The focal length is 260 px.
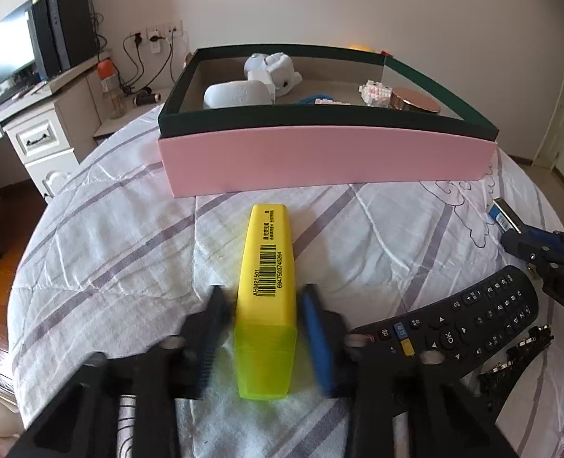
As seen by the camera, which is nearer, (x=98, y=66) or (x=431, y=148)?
(x=431, y=148)

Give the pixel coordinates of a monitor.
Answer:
[5, 54]

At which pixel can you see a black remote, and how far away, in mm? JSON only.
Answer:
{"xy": [460, 323], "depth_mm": 100}

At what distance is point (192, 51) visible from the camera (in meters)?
0.93

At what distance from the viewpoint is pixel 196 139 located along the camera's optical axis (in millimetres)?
134

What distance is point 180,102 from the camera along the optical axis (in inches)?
6.46

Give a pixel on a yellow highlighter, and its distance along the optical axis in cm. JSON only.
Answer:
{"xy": [267, 281], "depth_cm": 10.8}

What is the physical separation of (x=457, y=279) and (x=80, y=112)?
3.598 ft

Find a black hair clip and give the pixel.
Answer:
(518, 357)

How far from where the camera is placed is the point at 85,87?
66.4 centimetres

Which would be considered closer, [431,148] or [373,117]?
[373,117]

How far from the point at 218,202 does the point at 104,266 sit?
0.08 metres

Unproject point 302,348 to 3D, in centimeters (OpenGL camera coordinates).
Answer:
(0.9, -5.1, -10.3)

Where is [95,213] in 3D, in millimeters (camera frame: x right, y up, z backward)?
(-126, 10, -144)

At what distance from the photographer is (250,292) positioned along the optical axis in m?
0.10

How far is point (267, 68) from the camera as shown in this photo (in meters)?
0.24

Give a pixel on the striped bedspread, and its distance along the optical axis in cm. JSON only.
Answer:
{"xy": [106, 253], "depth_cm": 12.5}

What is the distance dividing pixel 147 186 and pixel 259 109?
9.6 cm

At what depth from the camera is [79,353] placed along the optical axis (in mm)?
85

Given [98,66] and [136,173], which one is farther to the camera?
[98,66]

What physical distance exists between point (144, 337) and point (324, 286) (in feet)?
0.29

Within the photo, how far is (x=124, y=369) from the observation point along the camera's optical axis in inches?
2.43
